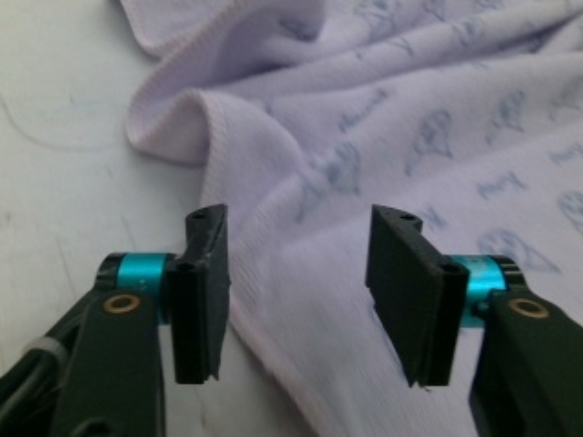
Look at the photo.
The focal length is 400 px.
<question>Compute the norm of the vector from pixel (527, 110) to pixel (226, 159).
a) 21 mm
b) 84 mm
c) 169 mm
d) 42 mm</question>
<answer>c) 169 mm</answer>
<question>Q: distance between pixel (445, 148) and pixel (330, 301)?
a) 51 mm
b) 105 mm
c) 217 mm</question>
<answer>b) 105 mm</answer>
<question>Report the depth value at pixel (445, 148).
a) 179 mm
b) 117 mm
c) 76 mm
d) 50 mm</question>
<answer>a) 179 mm</answer>
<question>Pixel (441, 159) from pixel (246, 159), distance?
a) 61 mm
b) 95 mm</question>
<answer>b) 95 mm</answer>
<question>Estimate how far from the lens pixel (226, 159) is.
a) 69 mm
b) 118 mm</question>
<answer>b) 118 mm</answer>
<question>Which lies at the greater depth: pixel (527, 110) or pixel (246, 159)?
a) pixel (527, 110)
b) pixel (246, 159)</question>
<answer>a) pixel (527, 110)</answer>
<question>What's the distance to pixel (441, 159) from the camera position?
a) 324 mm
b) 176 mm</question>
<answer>b) 176 mm</answer>
